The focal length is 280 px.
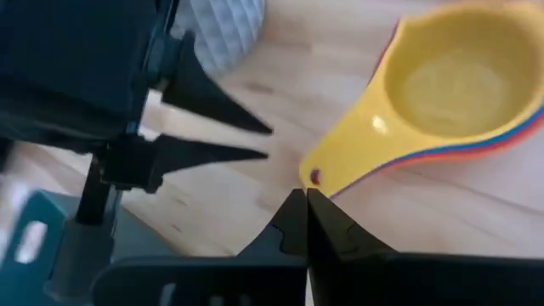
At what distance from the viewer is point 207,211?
274mm

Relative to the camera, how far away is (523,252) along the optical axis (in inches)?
6.41

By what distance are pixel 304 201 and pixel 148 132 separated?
0.29 m

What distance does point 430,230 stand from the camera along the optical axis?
18.6 centimetres

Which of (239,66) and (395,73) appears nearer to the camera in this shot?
(395,73)

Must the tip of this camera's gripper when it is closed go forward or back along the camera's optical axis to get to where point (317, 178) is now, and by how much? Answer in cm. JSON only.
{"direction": "forward", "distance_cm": 6.4}

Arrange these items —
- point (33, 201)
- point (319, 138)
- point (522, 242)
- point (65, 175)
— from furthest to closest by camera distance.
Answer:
point (65, 175) → point (33, 201) → point (319, 138) → point (522, 242)

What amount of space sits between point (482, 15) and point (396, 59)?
0.142 feet

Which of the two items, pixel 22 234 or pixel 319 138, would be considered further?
pixel 22 234

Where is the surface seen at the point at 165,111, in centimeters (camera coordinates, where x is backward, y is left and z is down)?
(-32.4, 13.0, -5.2)

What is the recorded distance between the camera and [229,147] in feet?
0.58

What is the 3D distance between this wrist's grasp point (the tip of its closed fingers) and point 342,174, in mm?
61

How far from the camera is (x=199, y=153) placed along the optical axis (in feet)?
0.54

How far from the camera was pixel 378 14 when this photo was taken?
0.23 m

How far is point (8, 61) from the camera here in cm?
8.1

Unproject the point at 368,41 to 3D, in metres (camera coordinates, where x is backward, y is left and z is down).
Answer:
(-0.225, -0.076, -0.094)

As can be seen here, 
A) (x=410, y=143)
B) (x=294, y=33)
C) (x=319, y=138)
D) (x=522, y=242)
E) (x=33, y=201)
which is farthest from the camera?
(x=33, y=201)

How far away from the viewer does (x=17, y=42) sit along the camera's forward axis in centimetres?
8.0

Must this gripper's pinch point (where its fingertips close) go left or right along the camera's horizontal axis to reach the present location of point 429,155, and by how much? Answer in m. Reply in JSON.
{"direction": "right", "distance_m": 0.069}

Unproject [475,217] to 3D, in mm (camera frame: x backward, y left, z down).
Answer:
(-176, -129, 40)

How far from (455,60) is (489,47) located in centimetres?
1.8

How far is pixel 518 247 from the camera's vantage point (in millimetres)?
164

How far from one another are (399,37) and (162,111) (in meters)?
0.27

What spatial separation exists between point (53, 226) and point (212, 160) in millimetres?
261

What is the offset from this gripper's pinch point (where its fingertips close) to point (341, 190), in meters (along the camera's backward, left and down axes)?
(-0.056, -0.029, 0.002)

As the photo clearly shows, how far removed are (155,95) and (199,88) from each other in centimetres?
20.5

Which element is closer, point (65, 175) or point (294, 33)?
point (294, 33)
